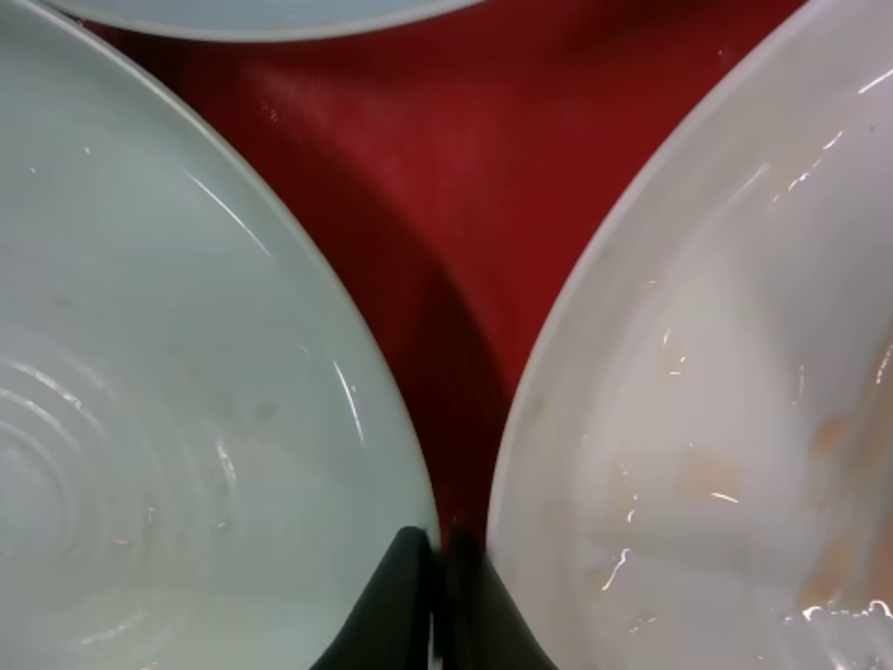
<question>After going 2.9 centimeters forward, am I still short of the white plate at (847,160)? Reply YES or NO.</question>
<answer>NO</answer>
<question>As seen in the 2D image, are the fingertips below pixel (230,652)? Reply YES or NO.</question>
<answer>NO.</answer>
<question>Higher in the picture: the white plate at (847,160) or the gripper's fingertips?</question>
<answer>The white plate at (847,160) is higher in the picture.</answer>
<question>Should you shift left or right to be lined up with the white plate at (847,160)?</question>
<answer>Looks like right.</answer>
